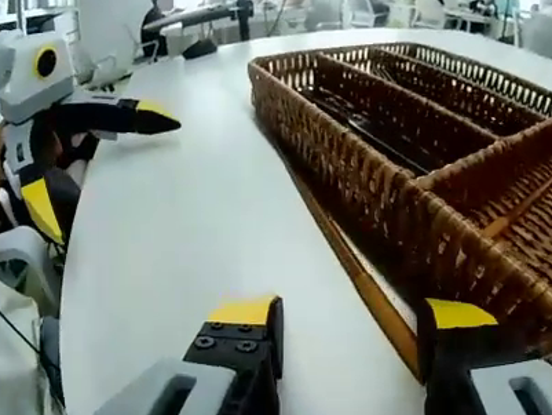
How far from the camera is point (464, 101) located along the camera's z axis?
0.715 ft

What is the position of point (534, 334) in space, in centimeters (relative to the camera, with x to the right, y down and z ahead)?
(8.3, 4.8, 6.3)

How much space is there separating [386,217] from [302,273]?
0.050 m

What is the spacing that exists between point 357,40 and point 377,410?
0.642m

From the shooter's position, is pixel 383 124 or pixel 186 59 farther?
pixel 186 59

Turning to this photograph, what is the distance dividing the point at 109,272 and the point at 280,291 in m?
0.101

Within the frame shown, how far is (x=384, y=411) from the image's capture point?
0.290 ft

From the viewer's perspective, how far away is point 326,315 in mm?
125

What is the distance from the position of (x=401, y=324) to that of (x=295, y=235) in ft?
0.243

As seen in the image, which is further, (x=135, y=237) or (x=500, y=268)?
(x=135, y=237)

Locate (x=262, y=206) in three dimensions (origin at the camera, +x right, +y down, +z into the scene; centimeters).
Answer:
(-0.9, -0.1, 18.1)

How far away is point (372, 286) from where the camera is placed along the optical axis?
13.2 centimetres

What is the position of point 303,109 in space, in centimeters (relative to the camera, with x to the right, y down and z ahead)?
(1.6, -6.0, 17.4)

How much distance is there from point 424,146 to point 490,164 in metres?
0.072

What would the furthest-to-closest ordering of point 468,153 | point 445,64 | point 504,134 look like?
1. point 445,64
2. point 504,134
3. point 468,153

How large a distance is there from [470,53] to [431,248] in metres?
0.697

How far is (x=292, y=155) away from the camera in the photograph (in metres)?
0.214

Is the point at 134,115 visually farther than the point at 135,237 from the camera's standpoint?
Yes

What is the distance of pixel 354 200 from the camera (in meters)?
0.151

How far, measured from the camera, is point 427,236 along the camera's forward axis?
0.104m

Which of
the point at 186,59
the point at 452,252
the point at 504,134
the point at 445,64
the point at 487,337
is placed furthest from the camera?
the point at 186,59

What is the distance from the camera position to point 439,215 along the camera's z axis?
0.309 ft

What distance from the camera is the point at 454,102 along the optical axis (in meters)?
0.229
